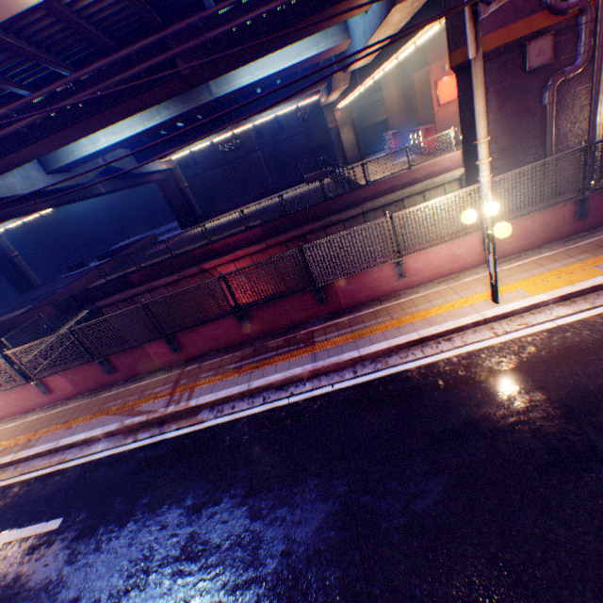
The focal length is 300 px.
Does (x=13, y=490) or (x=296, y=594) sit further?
(x=13, y=490)

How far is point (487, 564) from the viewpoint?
3389mm

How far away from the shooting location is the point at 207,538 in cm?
471

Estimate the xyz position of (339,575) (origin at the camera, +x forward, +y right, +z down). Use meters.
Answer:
(3.76, 0.48, 3.42)

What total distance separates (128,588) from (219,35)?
14.1 meters

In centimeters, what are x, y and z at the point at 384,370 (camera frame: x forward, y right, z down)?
(645, 178, 148)

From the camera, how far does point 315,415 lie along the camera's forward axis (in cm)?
607

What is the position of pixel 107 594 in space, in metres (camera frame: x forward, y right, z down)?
(4.52, -2.90, 4.38)

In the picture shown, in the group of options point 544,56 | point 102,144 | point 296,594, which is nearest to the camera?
point 296,594

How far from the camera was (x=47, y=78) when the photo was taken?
1057 centimetres

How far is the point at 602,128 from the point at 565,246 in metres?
12.4

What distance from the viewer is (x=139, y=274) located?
19375 millimetres

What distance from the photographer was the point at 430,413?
5234mm

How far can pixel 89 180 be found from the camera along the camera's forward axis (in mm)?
20000

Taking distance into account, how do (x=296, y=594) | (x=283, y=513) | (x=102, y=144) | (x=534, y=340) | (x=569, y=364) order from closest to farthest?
(x=296, y=594) → (x=283, y=513) → (x=569, y=364) → (x=534, y=340) → (x=102, y=144)

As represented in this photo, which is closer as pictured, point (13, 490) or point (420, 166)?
point (13, 490)

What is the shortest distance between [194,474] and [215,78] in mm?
14070

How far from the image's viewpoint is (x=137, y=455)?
6852 millimetres

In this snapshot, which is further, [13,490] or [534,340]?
[13,490]

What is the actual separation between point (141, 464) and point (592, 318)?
31.5ft

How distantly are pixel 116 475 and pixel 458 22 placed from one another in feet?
43.7

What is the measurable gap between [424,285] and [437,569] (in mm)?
6215

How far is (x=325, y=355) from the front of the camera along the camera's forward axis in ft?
23.8
